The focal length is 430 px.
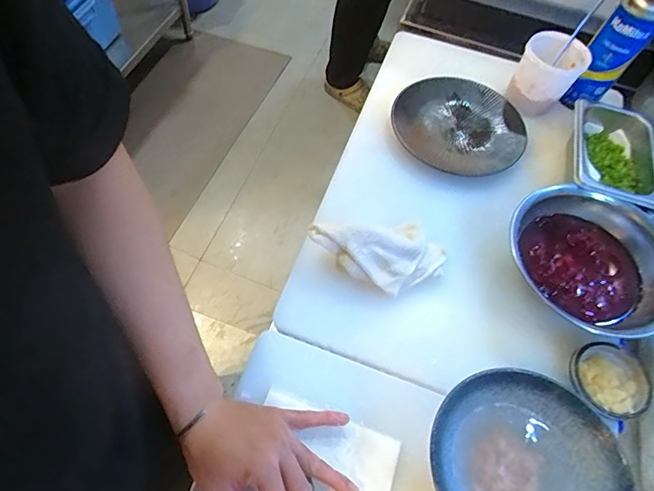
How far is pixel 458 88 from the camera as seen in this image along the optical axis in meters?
0.711

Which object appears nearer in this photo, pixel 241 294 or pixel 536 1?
pixel 536 1

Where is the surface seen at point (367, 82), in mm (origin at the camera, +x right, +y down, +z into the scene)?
(165, -686, 1831)

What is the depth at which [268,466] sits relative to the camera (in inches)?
14.69

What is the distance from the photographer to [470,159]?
624mm

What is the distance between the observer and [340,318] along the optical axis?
1.688 feet

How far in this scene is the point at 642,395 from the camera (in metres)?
0.481

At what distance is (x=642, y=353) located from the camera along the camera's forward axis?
49.2 centimetres

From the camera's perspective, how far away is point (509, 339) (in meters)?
0.527

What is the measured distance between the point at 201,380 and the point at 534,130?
2.009ft

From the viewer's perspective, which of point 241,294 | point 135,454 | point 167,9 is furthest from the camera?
point 167,9

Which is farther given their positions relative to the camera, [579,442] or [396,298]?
[396,298]

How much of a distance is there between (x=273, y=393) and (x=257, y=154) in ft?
4.895

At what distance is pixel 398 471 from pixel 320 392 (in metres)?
0.108

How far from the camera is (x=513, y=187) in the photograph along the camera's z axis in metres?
0.632

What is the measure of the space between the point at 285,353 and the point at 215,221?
129.0cm

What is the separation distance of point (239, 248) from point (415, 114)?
3.535 ft

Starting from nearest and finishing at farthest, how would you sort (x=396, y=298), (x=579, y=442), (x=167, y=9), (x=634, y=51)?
(x=579, y=442) → (x=396, y=298) → (x=634, y=51) → (x=167, y=9)

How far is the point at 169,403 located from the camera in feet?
1.244

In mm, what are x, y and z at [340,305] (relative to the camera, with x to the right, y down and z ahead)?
(16, 72, 520)

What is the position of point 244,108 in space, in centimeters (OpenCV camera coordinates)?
(-38.2, -62.7, 194.5)

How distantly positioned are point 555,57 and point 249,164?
4.271 ft

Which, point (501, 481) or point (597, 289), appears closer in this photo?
point (501, 481)
